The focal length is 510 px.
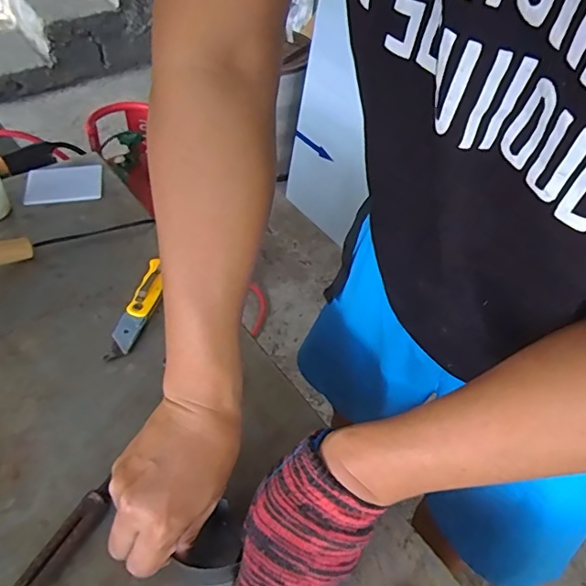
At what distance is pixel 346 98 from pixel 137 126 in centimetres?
67.9

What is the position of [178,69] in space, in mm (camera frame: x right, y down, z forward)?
(-70, -136, 307)

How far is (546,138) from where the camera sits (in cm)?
20.9

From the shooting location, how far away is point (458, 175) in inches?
9.85

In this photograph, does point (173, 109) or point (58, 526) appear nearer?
point (173, 109)

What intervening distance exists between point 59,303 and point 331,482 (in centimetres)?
39.8

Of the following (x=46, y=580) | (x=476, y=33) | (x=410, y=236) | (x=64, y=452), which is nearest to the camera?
(x=476, y=33)

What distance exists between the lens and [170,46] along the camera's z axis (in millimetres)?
303

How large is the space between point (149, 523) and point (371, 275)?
1.120 feet

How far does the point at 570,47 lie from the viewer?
176 millimetres

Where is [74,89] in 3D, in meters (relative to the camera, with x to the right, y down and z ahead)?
(-1.072, -1.003, 2.497)

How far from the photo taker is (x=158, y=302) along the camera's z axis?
593 mm

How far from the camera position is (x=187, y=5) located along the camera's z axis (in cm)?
28.2

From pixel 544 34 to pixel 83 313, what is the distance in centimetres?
53.7

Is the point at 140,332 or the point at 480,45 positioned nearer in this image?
the point at 480,45

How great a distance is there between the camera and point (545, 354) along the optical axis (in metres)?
0.292

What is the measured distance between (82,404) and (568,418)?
16.90 inches

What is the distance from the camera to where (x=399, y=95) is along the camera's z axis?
0.276 m

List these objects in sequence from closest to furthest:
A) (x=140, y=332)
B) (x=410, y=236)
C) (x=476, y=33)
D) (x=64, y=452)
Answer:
(x=476, y=33) < (x=410, y=236) < (x=64, y=452) < (x=140, y=332)

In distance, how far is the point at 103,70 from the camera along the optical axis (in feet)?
8.447

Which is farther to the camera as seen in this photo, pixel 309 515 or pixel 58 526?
pixel 58 526

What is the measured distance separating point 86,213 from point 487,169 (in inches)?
23.54

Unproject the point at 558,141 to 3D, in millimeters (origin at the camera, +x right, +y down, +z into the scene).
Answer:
(108, -61, 202)
